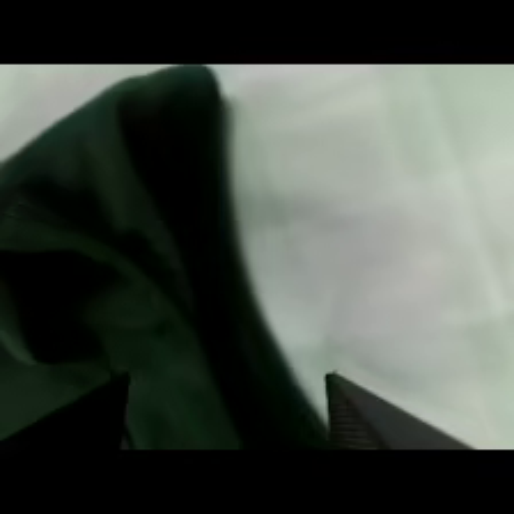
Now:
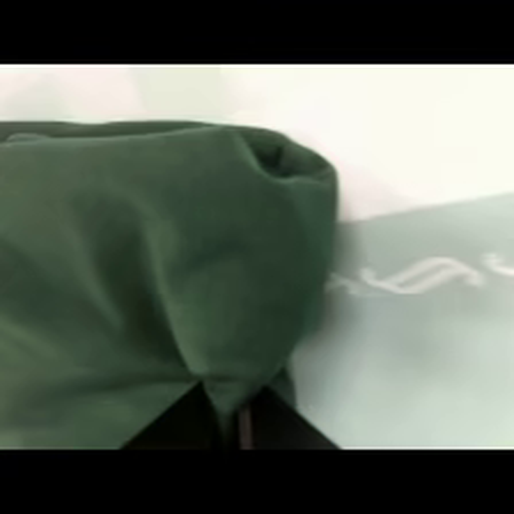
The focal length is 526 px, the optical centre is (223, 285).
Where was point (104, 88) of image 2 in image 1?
out of view
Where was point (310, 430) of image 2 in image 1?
on the gripper
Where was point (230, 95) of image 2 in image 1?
out of view
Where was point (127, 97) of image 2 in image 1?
out of view
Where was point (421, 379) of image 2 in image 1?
out of view
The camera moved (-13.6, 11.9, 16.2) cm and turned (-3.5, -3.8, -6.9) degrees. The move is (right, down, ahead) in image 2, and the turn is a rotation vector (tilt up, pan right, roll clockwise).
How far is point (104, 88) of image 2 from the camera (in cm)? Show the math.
Match in image 1: out of view, so can't triangulate
Estimated depth ~ 20.4 cm
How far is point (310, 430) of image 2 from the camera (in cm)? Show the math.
Match in image 1: it moves with the camera, so can't triangulate
Estimated depth ~ 14.2 cm
